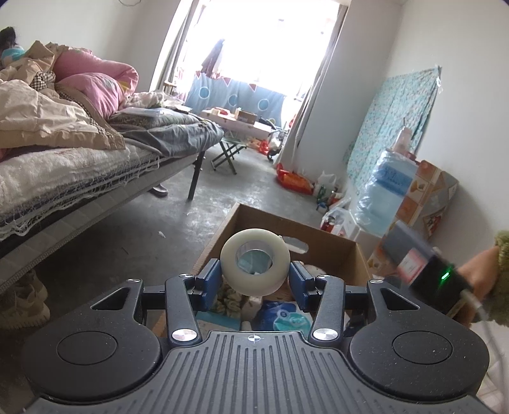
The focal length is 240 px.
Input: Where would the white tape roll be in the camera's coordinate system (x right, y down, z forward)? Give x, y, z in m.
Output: (0.004, 0.041, 0.130)
